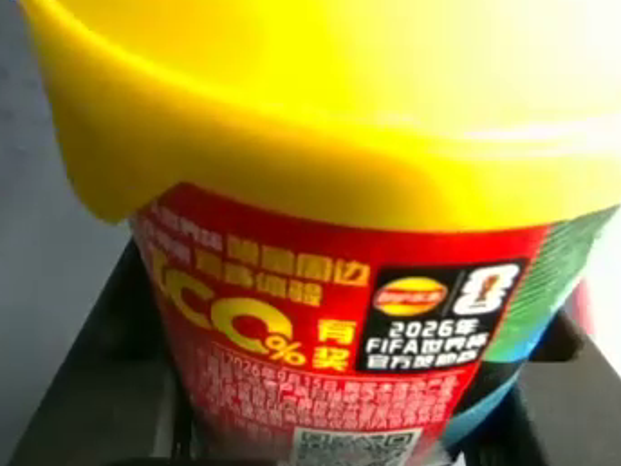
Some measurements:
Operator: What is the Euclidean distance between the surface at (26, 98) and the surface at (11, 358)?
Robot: 132 mm
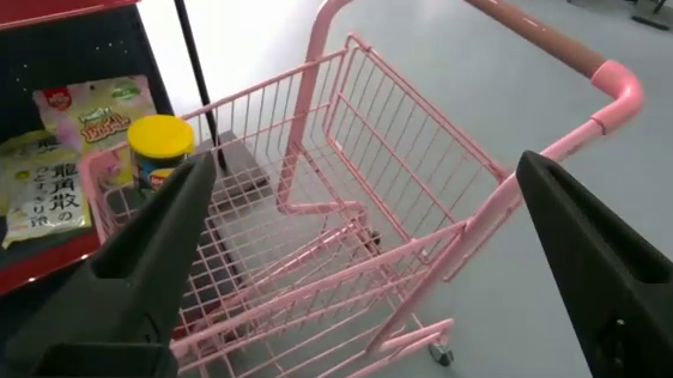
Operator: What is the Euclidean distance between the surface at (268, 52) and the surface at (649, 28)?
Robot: 2386 mm
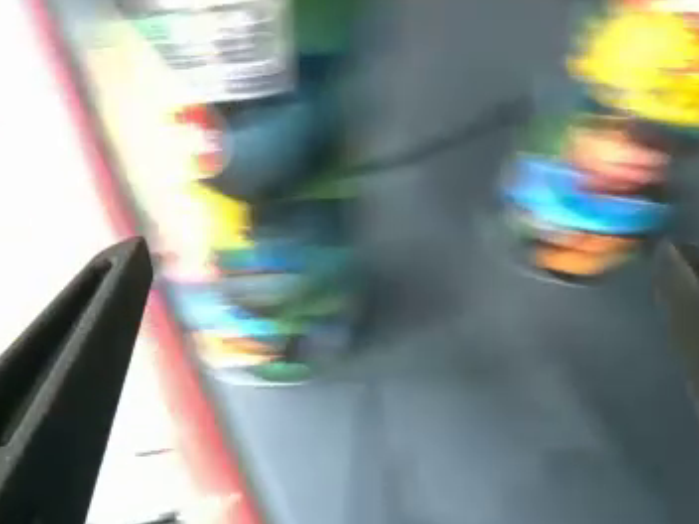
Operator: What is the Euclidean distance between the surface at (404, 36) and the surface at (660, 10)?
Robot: 229 mm
